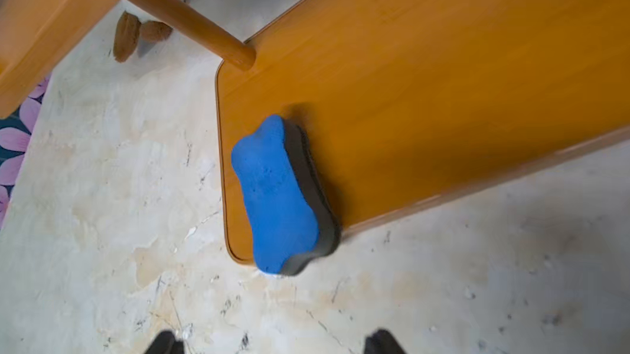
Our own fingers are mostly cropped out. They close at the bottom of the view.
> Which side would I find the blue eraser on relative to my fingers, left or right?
Right
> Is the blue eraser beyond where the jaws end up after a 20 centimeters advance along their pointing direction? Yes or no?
No
